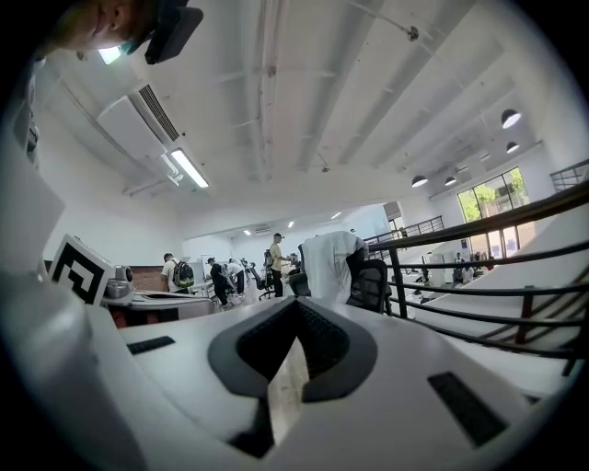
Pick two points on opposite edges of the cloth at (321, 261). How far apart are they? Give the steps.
Real span ≈ 20.3 cm
Edges: (304, 256), (349, 270)
Span in pixels = √((349 − 304)² + (270 − 256)²) = 47 px
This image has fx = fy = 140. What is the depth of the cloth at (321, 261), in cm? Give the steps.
Depth = focal length × real span / span in pixels = 140 × 20.3 / 47 = 60.5 cm
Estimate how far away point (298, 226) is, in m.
6.327
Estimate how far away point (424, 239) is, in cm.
81.9
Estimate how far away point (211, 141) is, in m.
2.239
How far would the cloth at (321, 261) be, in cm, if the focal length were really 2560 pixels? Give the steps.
Depth = focal length × real span / span in pixels = 2560 × 20.3 / 47 = 1105.7 cm
